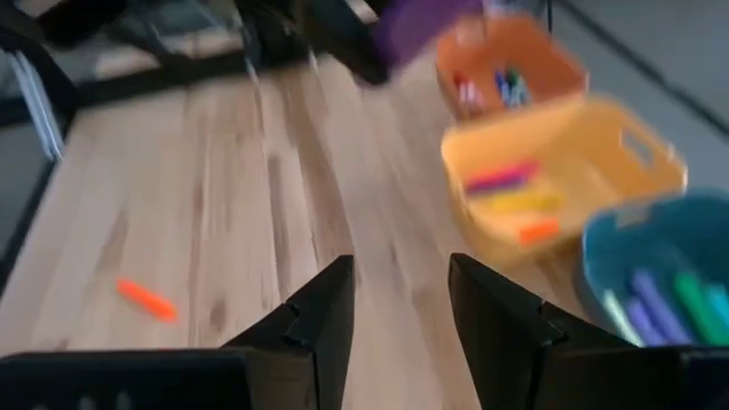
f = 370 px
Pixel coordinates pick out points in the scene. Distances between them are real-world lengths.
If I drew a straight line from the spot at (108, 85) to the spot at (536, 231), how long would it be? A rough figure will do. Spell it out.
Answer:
Seventy-three centimetres
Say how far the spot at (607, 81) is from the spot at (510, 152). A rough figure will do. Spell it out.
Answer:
One hundred ninety-two centimetres
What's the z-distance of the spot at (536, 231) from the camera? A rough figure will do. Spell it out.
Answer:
Thirty-nine centimetres
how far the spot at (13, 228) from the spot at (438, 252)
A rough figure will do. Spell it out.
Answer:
Fifty-five centimetres
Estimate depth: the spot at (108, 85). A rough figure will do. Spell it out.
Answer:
Sixty-five centimetres
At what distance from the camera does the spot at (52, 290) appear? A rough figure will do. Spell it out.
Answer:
Forty-two centimetres
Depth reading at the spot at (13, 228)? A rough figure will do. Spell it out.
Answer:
Forty-nine centimetres
